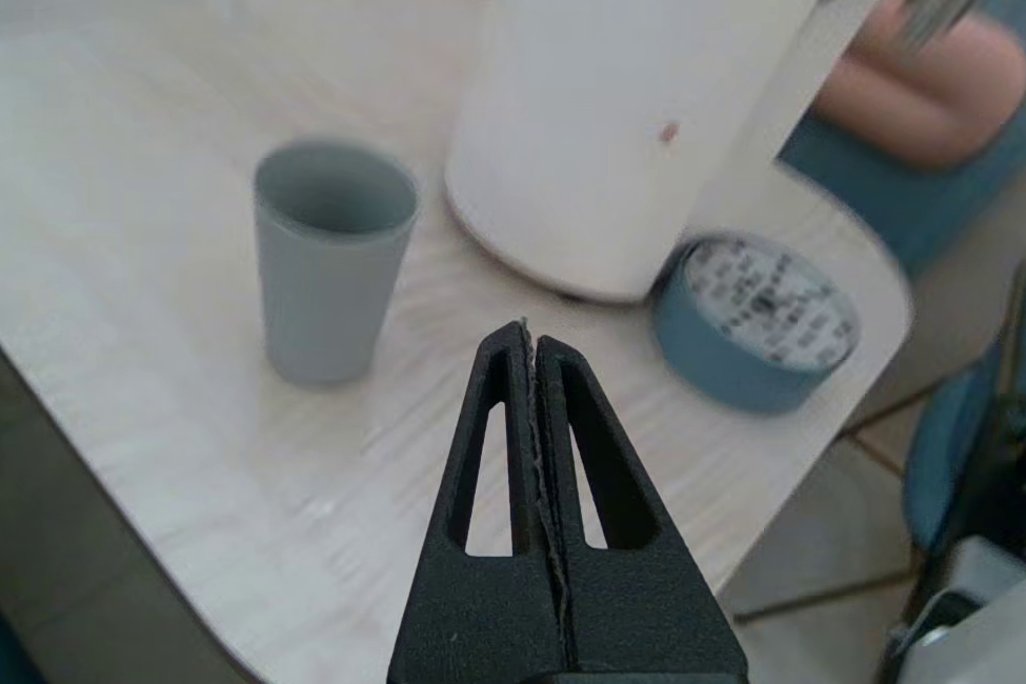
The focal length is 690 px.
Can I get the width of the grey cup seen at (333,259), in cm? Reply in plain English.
The breadth of the grey cup seen at (333,259) is about 7.0 cm.
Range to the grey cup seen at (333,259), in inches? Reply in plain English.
The camera is separated from the grey cup seen at (333,259) by 11.9 in.
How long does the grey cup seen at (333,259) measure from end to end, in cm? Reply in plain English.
Measured along its longest side, the grey cup seen at (333,259) is about 12.7 cm.
